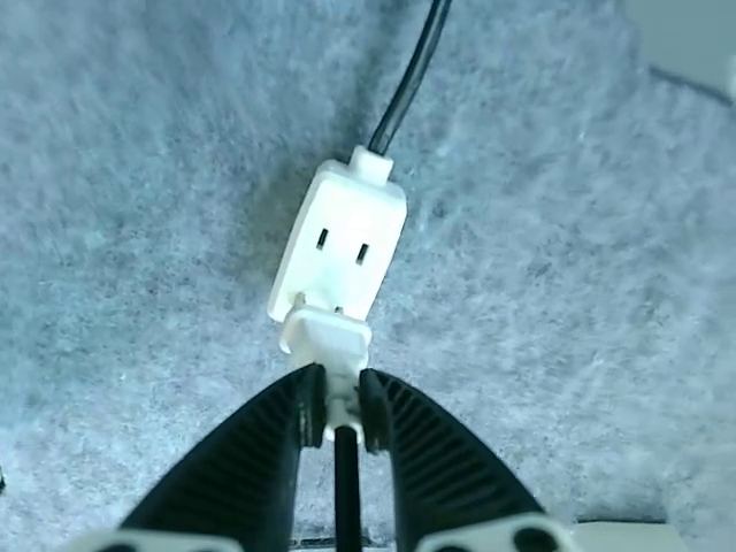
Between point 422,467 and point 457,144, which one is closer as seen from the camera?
point 422,467

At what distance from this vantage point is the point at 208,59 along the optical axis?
140 mm

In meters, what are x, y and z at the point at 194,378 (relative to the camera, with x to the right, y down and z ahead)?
(-0.066, 0.036, 0.183)

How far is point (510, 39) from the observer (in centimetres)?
13.8

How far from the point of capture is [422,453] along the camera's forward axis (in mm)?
94

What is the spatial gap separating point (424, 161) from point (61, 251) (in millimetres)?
116

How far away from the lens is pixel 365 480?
0.20 meters

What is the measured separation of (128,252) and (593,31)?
14.9 centimetres

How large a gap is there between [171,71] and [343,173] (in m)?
0.05

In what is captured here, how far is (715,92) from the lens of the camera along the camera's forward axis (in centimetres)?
14.4

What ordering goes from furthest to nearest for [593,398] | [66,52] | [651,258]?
[593,398]
[651,258]
[66,52]

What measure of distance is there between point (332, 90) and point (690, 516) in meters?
0.22

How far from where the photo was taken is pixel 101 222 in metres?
0.16

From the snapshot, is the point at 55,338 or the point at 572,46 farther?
the point at 55,338

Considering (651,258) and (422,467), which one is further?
(651,258)

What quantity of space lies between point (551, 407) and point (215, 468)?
0.14 metres

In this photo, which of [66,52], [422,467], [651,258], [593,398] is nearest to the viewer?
[422,467]

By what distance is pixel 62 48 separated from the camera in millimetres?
138

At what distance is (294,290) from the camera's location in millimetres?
148

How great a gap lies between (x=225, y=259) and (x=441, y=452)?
0.10 meters

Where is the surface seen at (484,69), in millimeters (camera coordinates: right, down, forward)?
(28, -56, 141)

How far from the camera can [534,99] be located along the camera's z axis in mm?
145

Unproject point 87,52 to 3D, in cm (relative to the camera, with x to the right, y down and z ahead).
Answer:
(-7.9, -6.0, 13.9)
